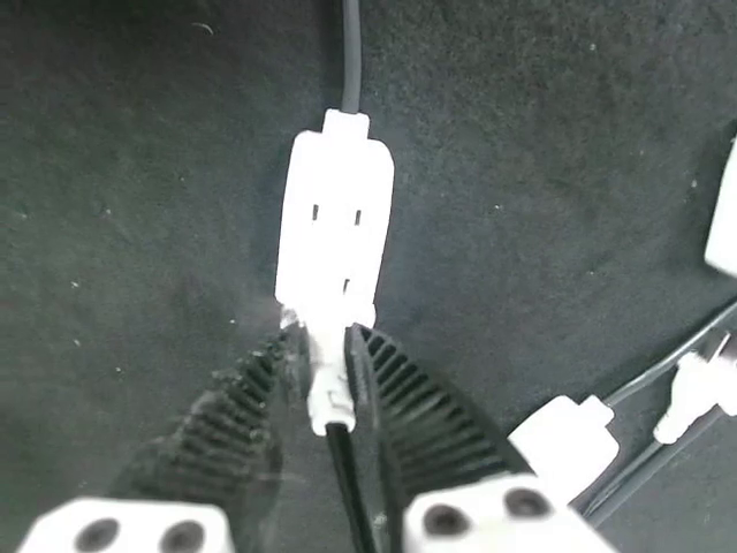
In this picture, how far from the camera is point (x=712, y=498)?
240 millimetres
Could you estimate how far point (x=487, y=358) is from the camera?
193 millimetres
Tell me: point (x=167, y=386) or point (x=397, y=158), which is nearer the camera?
point (x=397, y=158)
